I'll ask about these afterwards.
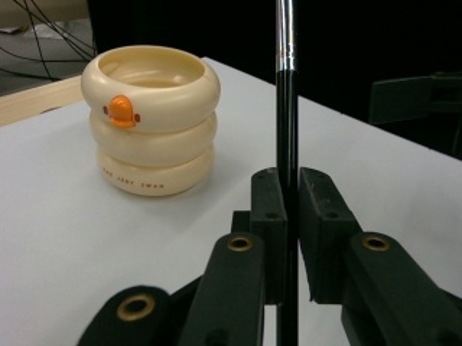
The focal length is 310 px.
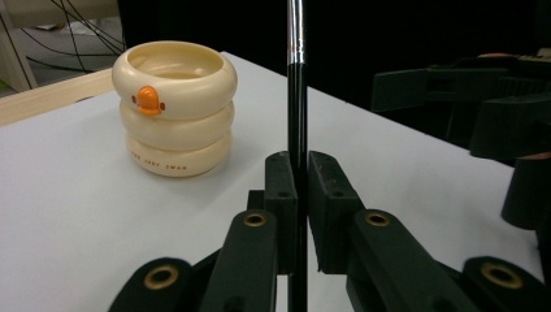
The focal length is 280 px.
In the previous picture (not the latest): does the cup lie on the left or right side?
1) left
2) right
1) left
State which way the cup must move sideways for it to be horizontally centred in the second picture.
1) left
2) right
2) right
